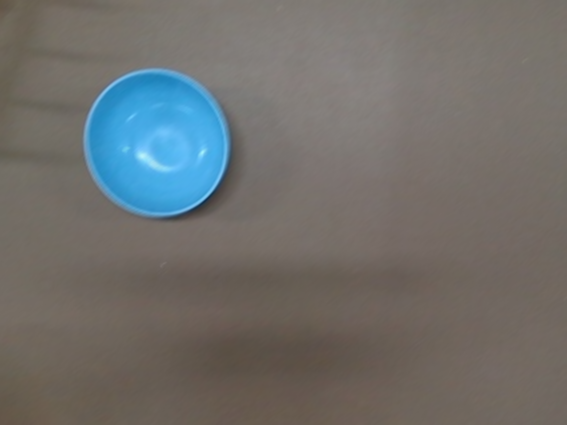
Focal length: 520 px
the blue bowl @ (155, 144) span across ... 135 mm
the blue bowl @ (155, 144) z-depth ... 522 mm
